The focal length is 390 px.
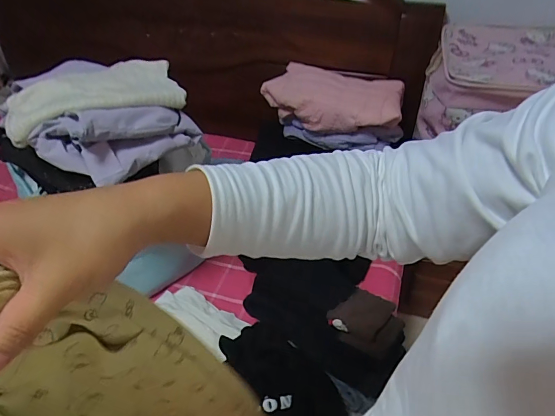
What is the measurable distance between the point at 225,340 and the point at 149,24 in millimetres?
1122

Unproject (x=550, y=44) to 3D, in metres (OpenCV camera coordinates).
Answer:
(0.749, -0.448, 1.059)

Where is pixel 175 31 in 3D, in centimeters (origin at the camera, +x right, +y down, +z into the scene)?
(-36.5, -62.9, 137.9)

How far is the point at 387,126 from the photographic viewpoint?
114.2 centimetres

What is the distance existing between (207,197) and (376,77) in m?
1.087

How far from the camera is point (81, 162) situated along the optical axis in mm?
652

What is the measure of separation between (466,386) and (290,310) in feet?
2.164

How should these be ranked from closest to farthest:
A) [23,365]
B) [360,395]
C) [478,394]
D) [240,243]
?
[478,394] < [23,365] < [240,243] < [360,395]

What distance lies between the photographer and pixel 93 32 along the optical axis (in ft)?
4.707

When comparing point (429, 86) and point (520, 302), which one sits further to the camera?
point (429, 86)

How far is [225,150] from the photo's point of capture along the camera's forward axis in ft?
5.119

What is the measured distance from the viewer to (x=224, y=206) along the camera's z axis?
259mm

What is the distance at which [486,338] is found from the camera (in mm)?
191

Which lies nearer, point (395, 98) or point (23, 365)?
point (23, 365)

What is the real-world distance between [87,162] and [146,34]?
0.955 meters

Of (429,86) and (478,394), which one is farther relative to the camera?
(429,86)

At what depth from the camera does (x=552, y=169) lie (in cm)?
20.9

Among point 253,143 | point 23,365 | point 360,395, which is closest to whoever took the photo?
point 23,365

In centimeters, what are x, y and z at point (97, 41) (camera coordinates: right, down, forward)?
(-68.2, -63.1, 146.3)

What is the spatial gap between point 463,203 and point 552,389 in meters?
0.130

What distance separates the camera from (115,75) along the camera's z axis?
2.505 ft

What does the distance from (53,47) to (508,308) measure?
1781 millimetres

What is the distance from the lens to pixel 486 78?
38.47 inches
